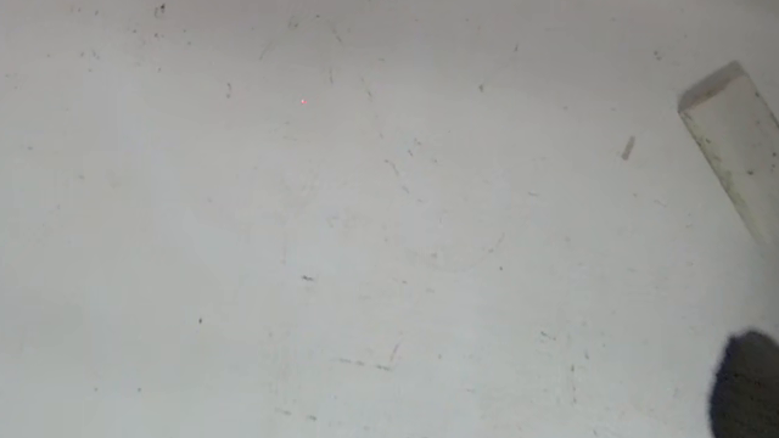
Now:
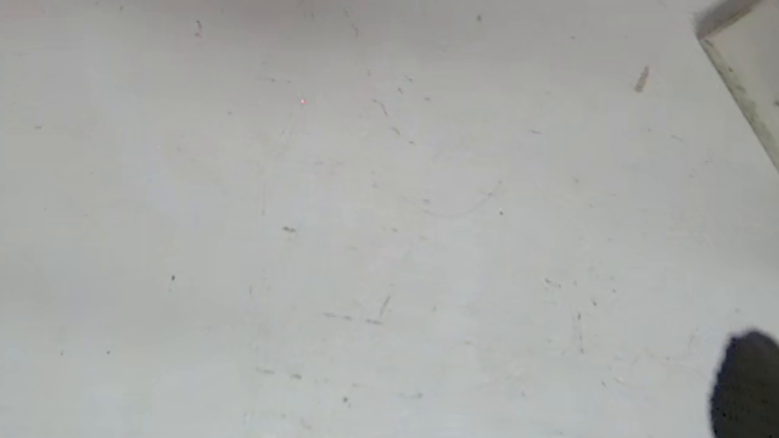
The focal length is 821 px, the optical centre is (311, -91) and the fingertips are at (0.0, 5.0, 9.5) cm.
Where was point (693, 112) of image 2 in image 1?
[674, 180]
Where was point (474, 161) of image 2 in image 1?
[476, 219]
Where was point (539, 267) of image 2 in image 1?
[536, 320]
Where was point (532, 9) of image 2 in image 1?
[529, 80]
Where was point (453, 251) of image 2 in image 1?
[457, 303]
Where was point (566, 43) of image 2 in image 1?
[560, 112]
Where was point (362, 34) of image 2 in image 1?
[375, 99]
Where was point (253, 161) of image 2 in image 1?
[275, 213]
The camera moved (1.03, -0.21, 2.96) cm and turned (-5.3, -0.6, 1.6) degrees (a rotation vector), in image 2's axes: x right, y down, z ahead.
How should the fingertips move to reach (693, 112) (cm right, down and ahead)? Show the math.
Match in image 1: (674, 180)
Lens distortion: small, but non-square pixels can throw off triangulation
Depth by eye ≈ 24.3 cm
Right of the camera ≈ 11.3 cm
Down from the camera ≈ 5.6 cm
Offset = (right, down, depth) - fingertips = (11.3, 5.6, 24.3) - (0.0, 5.0, 9.5) = (11.3, 0.6, 14.8) cm
Between the fingers? no
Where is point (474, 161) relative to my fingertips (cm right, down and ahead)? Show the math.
Match in image 1: (476, 219)
Lens distortion: small, but non-square pixels can throw off triangulation
Depth by eye ≈ 23.5 cm
Right of the camera ≈ 4.7 cm
Down from the camera ≈ 6.8 cm
Offset = (right, down, depth) - fingertips = (4.7, 6.8, 23.5) - (0.0, 5.0, 9.5) = (4.7, 1.8, 14.0) cm
Between the fingers? no
